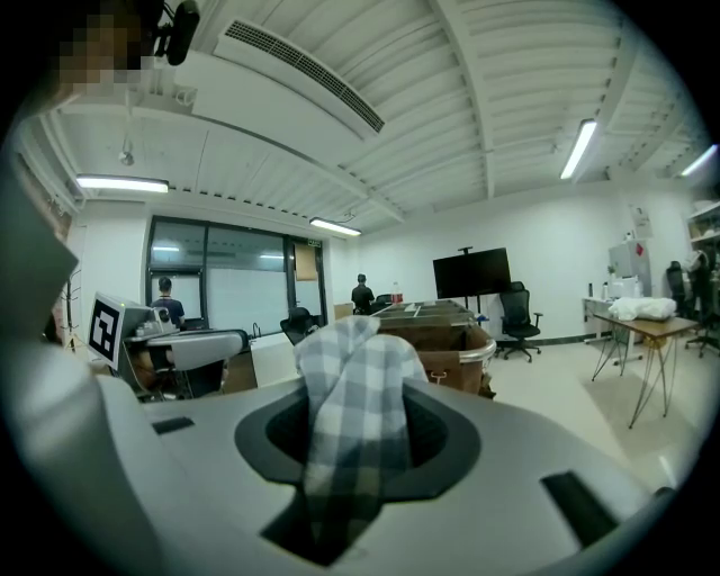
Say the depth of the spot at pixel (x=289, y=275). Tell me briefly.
363 cm or so.

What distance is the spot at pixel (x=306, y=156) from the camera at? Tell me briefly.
The camera is 162 cm from the spot at pixel (x=306, y=156).

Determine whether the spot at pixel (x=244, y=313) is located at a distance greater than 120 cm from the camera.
Yes.

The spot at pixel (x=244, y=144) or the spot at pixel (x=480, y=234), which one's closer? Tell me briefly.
The spot at pixel (x=244, y=144) is nearer.

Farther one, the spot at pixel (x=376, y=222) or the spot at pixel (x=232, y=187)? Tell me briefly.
The farther one is the spot at pixel (x=376, y=222).

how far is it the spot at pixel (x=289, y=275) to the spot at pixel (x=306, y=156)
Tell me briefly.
Somewhere around 254 cm.

